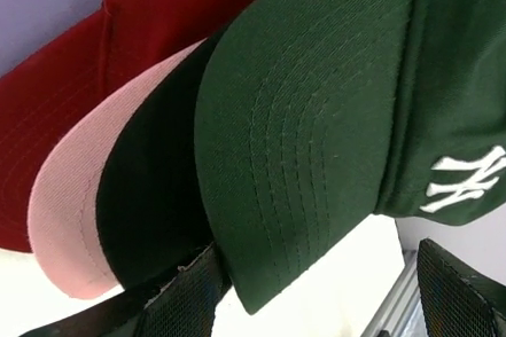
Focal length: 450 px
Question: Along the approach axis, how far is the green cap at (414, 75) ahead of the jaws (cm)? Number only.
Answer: 4

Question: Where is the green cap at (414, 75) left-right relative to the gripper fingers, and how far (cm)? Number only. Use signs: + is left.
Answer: -3

